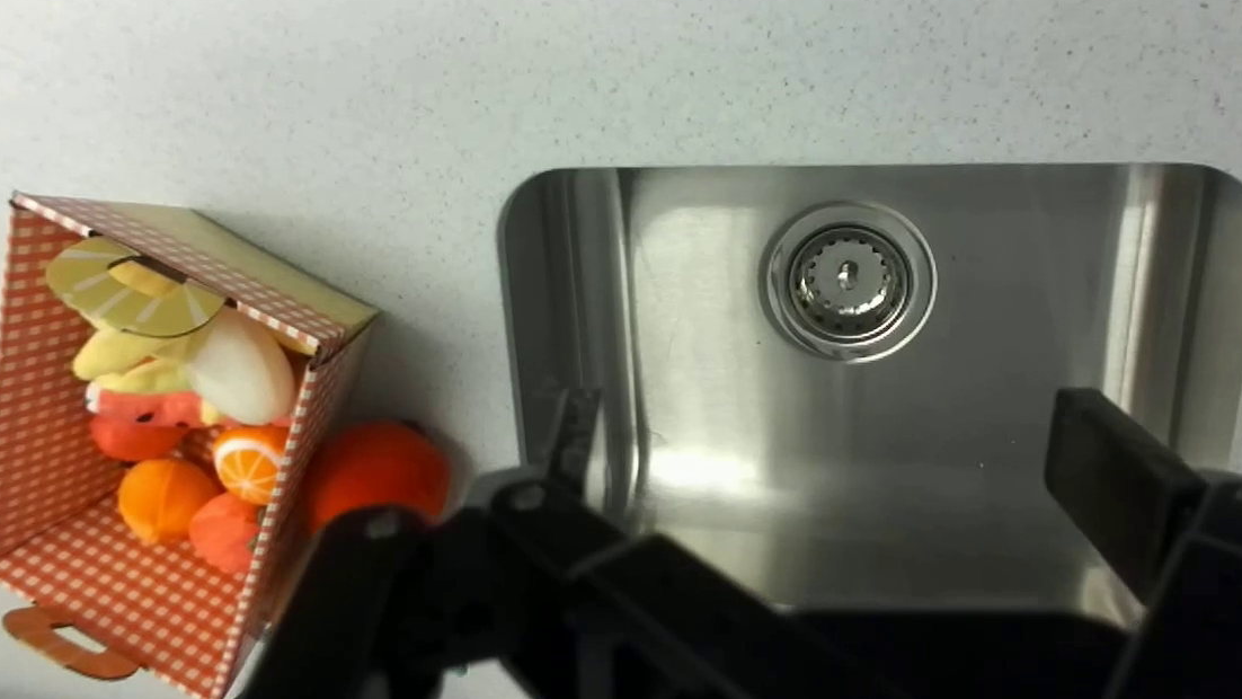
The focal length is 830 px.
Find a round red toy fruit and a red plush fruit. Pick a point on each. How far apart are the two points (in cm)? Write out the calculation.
Round red toy fruit: pixel (381, 467), depth ≈ 45.9 cm
Red plush fruit: pixel (225, 520), depth ≈ 50.9 cm
Difference in the image plane ≈ 12.0 cm
Depth difference = 50.9 - 45.9 = 5.0 cm
Distance = √(difference in the image plane² + depth difference²) = √(12.0² + 5.0²) = 13.0 cm
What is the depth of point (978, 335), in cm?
57.5
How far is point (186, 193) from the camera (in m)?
0.506
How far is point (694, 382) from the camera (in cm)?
62.7
